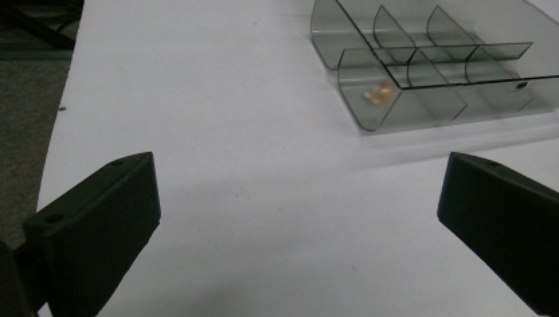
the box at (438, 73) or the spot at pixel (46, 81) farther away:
spot at pixel (46, 81)
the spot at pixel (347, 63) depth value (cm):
20
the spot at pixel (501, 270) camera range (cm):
7
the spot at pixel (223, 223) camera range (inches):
6
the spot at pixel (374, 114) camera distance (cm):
18
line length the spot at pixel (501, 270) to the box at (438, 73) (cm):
20
